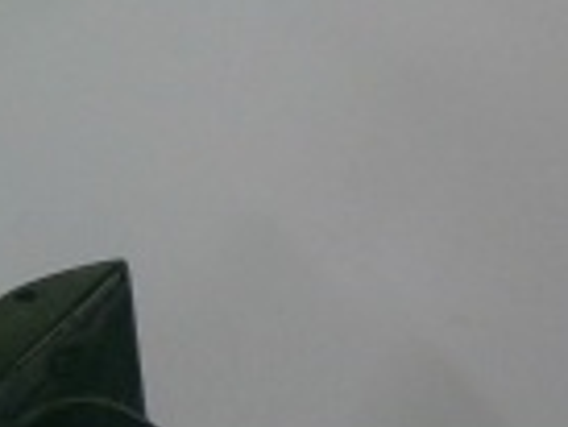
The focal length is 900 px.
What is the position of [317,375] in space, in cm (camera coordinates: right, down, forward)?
(0.5, 2.4, 13.5)

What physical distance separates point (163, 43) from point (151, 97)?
0.040 ft

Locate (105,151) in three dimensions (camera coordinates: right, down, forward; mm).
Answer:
(-29, -10, 163)

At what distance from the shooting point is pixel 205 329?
14.3 cm

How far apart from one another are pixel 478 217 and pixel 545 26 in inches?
1.62

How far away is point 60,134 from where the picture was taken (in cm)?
16.7

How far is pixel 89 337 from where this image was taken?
0.271 ft

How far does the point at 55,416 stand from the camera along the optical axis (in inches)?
3.02

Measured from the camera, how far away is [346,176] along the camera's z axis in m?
0.151

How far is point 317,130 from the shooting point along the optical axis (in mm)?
157

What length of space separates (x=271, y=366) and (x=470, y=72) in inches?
2.45

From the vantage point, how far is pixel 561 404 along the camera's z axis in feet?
0.411

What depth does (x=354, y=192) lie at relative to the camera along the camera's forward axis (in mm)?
150

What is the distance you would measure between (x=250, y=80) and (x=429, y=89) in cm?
3.2

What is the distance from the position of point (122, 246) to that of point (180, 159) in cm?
1.8

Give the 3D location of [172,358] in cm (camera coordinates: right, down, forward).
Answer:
(-1.6, 2.2, 14.1)

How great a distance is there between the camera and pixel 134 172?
16.0 centimetres

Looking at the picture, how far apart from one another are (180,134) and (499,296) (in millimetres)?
62
